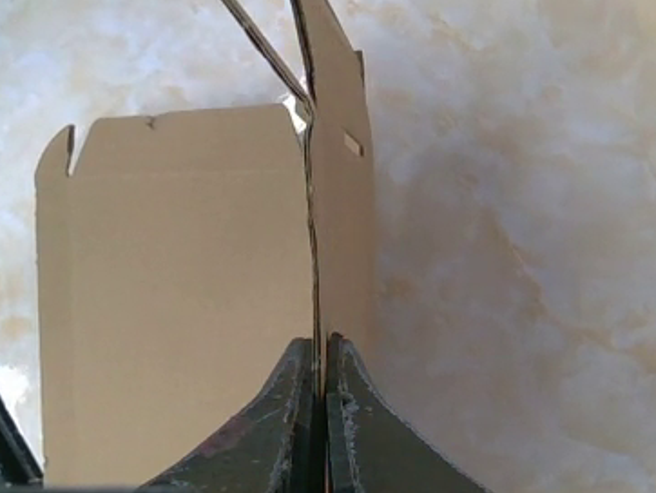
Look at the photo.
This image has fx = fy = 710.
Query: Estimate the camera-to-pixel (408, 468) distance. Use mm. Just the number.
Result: 83
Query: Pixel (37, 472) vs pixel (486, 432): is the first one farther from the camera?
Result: Yep
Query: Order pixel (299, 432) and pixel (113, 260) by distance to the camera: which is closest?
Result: pixel (299, 432)
